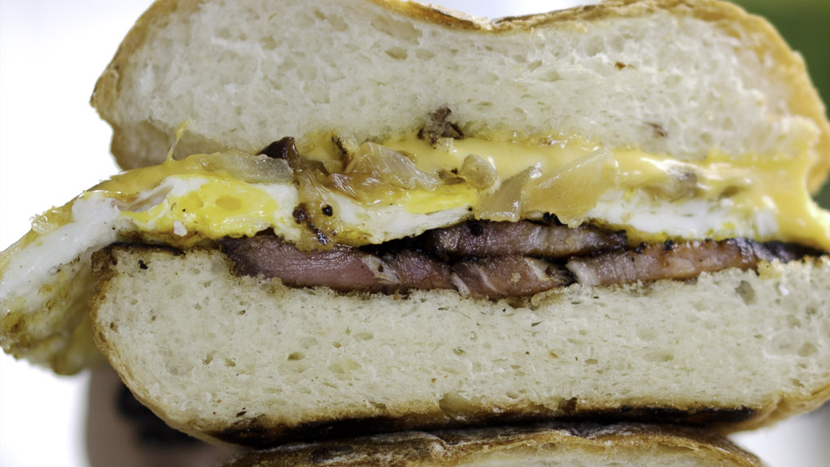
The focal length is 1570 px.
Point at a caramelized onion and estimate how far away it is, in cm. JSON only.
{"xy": [381, 173], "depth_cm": 21.0}
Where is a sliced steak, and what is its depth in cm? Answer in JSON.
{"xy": [496, 268], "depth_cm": 21.3}
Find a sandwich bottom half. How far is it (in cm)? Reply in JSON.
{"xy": [476, 346], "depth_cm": 21.5}
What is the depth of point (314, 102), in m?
0.213
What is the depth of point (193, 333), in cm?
21.0
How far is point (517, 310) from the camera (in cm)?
21.4
